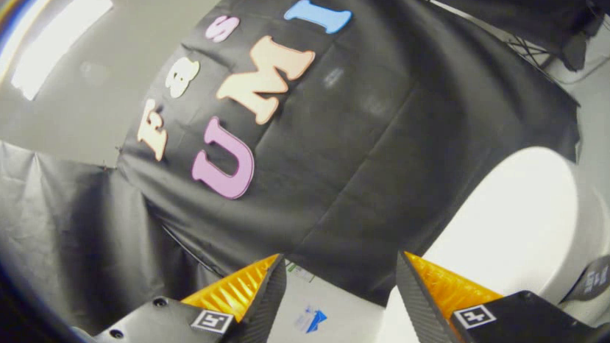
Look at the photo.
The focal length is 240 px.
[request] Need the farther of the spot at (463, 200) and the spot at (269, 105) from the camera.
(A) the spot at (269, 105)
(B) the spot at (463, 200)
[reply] A
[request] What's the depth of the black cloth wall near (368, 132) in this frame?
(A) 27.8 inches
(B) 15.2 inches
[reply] A
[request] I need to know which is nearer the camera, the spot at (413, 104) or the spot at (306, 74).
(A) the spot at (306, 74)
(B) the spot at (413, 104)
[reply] B
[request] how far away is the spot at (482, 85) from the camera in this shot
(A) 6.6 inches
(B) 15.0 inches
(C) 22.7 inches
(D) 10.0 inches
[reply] C
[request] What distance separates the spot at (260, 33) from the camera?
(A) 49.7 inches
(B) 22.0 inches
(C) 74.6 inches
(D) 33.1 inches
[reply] D
